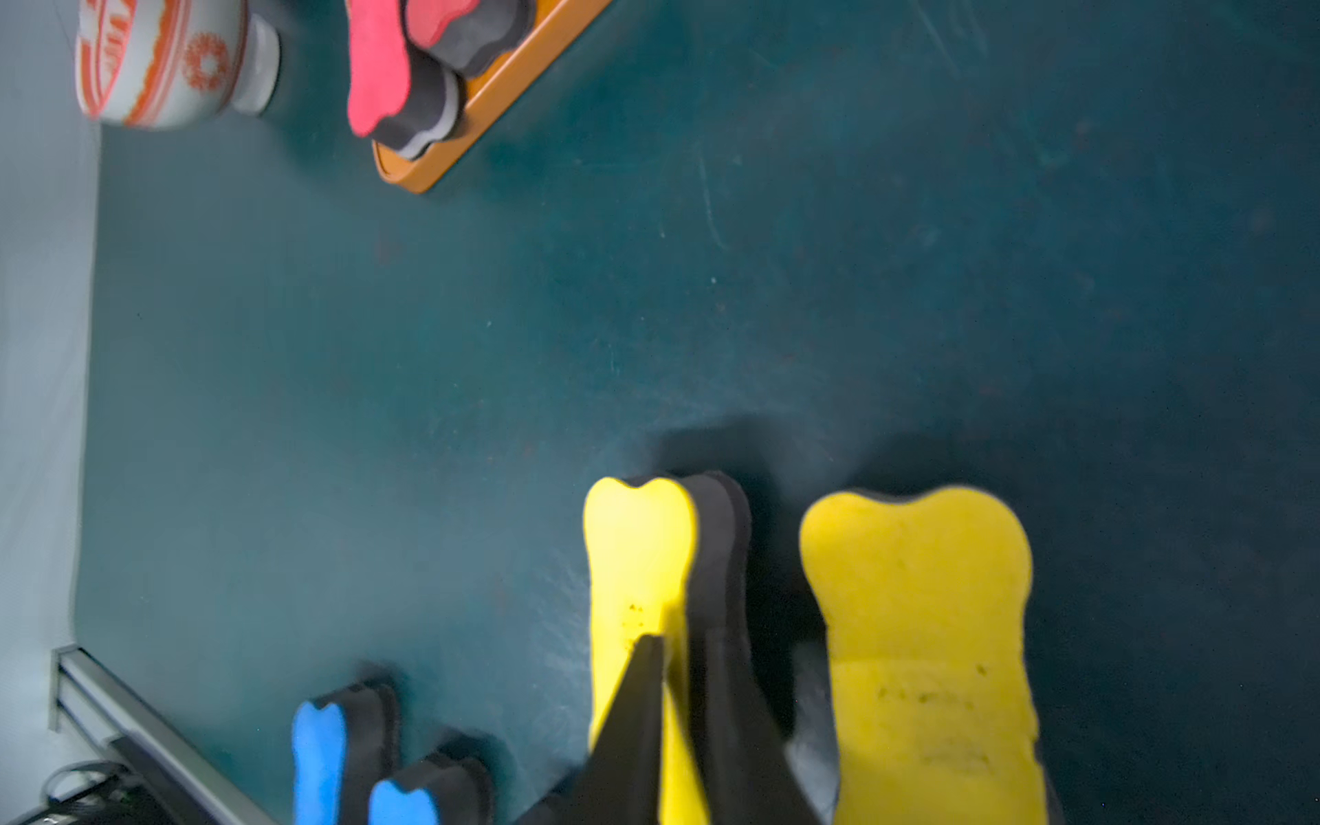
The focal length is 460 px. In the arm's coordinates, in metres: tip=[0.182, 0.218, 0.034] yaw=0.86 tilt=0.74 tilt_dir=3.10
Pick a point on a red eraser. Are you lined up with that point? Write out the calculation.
Red eraser: pixel (423, 36)
Spot straight below the gripper: (689, 673)
Offset right in the image ≈ -0.092 m
Offset up in the image ≈ 0.167 m
Image right, in the arm's axes = (cos(yaw), sin(yaw)) = (cos(0.86), sin(0.86)) = (0.652, 0.758)
Image up, in the arm's axes = (-sin(yaw), cos(yaw)) = (-0.758, 0.652)
Move = offset right × image right + offset up × image up = -0.092 × (0.652, 0.758) + 0.167 × (-0.758, 0.652) = (-0.187, 0.039) m
Goal = tip + move = (0.182, 0.218) + (-0.187, 0.039) = (-0.005, 0.257) m
Distance to move = √((-0.187)² + 0.039²) = 0.191 m
Lined up (within 0.02 m)? 0.191 ≥ 0.02, so no
